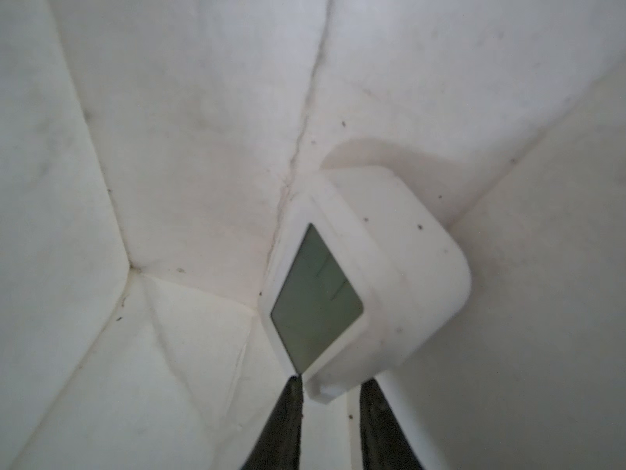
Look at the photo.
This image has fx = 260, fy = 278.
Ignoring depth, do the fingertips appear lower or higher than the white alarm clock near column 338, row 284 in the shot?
lower
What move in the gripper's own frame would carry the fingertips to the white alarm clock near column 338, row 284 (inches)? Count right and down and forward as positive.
[0.1, -1.5, 0.2]
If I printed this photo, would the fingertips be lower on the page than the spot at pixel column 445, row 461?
no
